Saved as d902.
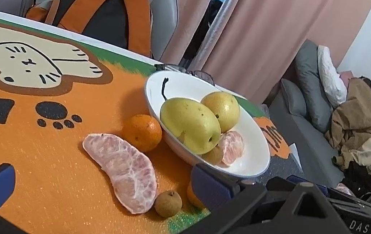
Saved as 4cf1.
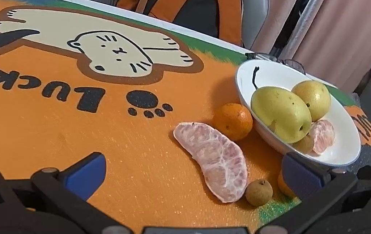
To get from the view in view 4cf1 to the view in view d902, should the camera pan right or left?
Right.

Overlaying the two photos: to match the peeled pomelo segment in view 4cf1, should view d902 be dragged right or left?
Right.

